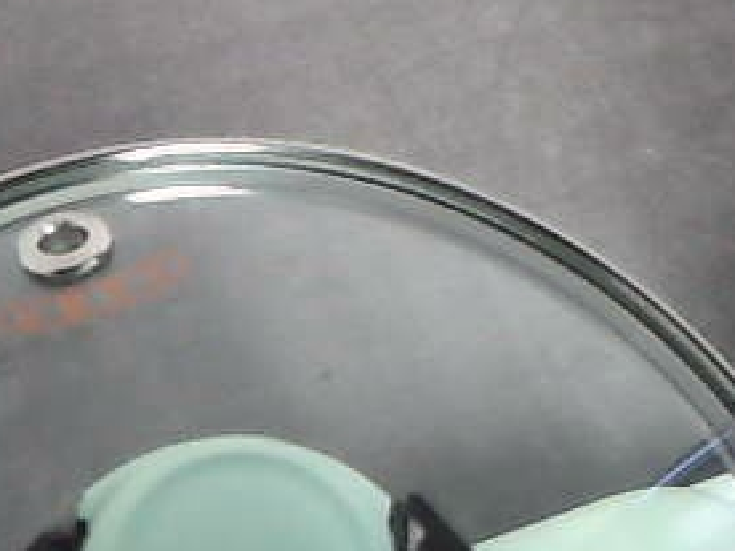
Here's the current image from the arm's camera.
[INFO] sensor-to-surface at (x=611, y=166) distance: 0.465 metres.
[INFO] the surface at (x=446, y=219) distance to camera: 0.175 metres.
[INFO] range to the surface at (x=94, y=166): 0.168 metres.
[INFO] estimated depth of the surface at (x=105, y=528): 0.105 metres.
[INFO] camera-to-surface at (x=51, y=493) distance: 0.147 metres.
